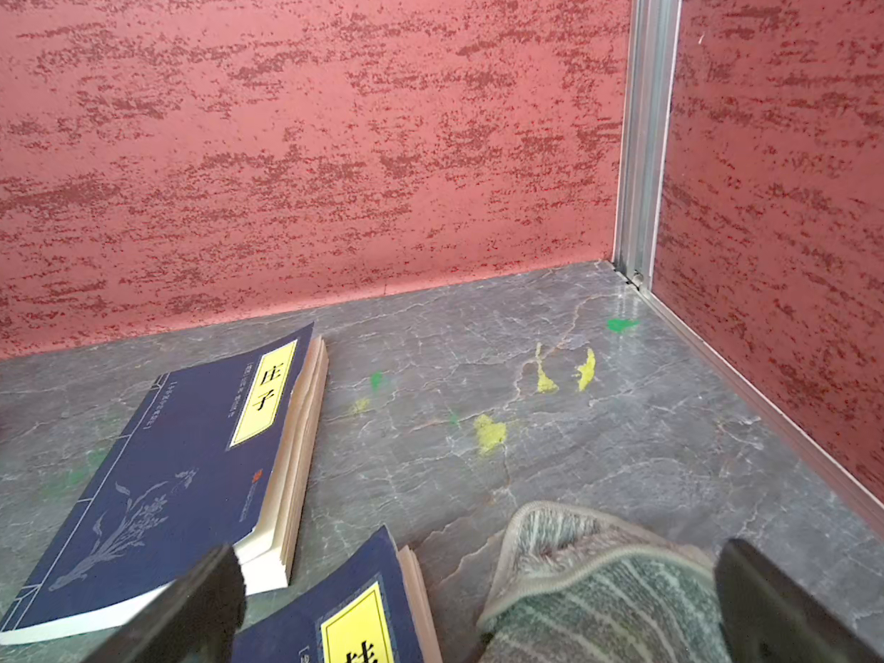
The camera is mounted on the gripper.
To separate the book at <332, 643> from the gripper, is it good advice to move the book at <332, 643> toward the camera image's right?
no
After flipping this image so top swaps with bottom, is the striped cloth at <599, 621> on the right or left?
right
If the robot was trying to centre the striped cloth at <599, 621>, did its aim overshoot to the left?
yes
